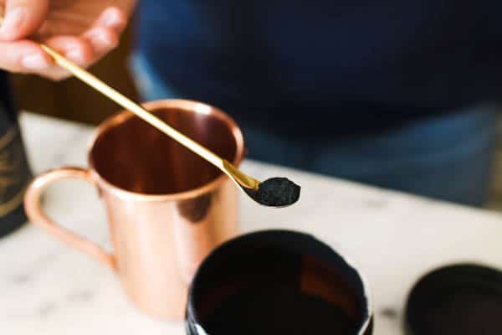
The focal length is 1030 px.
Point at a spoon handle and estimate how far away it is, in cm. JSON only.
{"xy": [134, 107], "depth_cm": 48.5}
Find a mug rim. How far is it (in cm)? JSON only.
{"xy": [184, 109], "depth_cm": 57.7}
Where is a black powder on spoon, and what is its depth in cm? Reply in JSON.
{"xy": [276, 193], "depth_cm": 46.1}
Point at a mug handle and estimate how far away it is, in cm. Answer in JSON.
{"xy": [53, 225], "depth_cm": 57.9}
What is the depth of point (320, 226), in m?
0.639
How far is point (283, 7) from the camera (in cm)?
74.6
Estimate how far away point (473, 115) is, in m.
0.813
